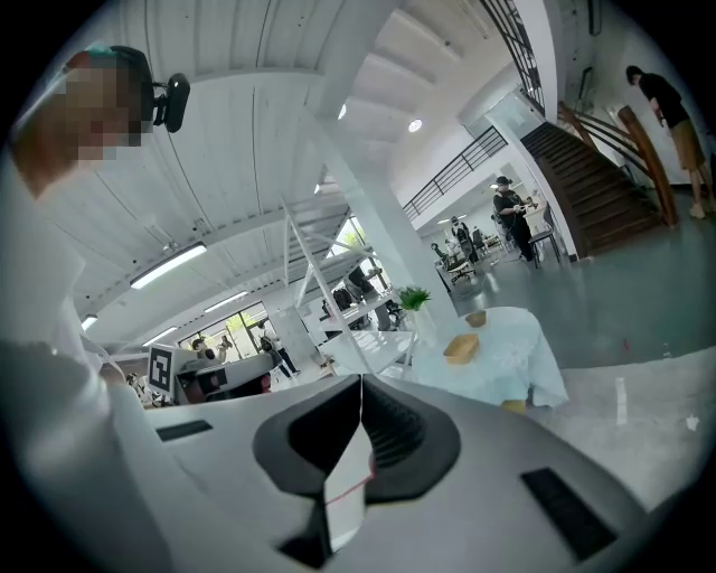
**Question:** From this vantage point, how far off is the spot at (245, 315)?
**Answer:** Looks like 4.2 metres.

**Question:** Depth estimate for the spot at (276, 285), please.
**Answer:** 4.6 metres.

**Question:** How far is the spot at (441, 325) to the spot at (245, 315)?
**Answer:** The distance is about 5.0 metres.

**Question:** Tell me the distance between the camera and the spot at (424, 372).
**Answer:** Around 0.7 metres.

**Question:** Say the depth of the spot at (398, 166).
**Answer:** That's 5.3 metres.

